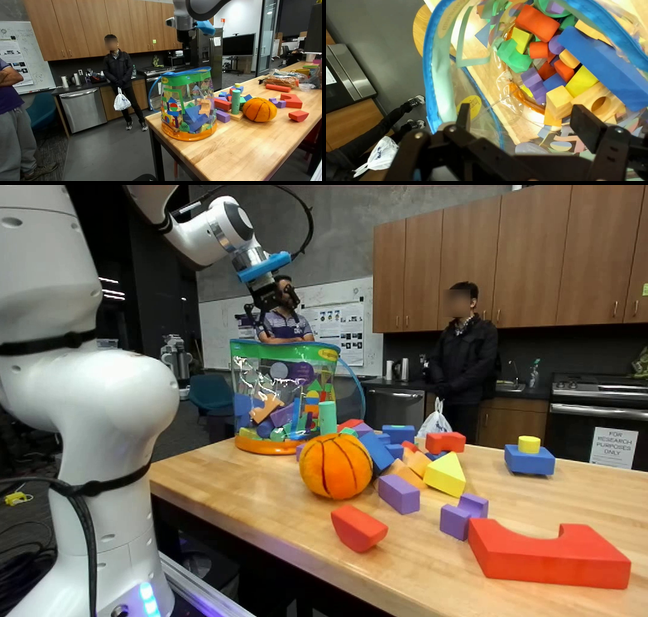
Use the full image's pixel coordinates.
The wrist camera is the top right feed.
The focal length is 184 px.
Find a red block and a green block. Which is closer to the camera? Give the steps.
Red block: pixel (537, 22), depth: about 34.4 cm
Green block: pixel (514, 56), depth: about 43.4 cm
Depths: 34.4 < 43.4
Closer to the camera: red block
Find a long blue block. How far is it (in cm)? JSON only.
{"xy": [602, 65], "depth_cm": 28.6}
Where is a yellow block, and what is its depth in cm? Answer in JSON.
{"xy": [581, 80], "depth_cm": 33.7}
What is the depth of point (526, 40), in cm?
39.6
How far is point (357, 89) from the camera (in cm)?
217.6
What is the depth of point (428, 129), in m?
2.16
